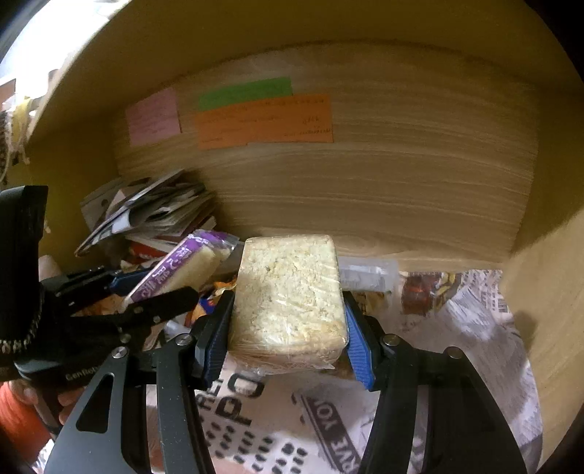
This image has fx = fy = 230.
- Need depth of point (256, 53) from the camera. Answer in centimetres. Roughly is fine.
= 21
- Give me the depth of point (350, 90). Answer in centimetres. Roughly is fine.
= 21
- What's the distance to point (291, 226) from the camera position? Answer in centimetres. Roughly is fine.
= 35
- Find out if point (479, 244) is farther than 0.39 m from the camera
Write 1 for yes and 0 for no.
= 0
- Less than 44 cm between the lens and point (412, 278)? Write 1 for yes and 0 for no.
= 1
